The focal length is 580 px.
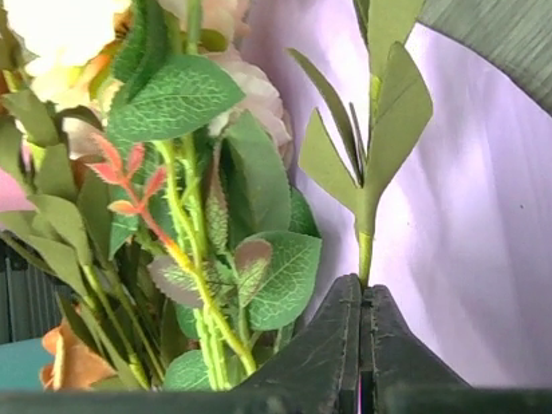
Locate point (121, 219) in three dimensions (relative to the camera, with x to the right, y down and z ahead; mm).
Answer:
(-53, 5, 216)

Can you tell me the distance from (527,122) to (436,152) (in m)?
0.039

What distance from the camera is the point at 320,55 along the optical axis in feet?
0.661

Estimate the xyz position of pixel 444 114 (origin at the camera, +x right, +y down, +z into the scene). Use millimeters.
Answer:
(46, -25, 154)

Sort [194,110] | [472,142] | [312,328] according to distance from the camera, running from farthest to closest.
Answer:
[194,110] → [472,142] → [312,328]

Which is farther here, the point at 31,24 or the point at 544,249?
the point at 31,24

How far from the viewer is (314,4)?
205 millimetres

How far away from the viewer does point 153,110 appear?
7.13 inches

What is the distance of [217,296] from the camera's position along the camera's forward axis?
19.8 cm

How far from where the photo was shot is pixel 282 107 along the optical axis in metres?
0.213

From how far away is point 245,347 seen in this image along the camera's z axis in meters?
0.199

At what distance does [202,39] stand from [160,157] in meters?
0.045

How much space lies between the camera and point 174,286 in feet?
0.662

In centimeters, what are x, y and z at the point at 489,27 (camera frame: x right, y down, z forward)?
(5.5, -4.7, 14.5)

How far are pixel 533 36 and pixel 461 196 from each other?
43mm

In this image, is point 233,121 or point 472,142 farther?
point 233,121

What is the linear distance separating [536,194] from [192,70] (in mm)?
112

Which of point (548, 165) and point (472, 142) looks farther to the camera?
point (472, 142)

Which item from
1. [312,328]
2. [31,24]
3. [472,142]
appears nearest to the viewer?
[312,328]

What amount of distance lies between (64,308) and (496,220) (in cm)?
17.6

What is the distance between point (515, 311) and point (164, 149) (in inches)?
4.60

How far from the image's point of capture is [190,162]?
19.2 cm

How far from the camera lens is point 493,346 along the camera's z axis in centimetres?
13.6
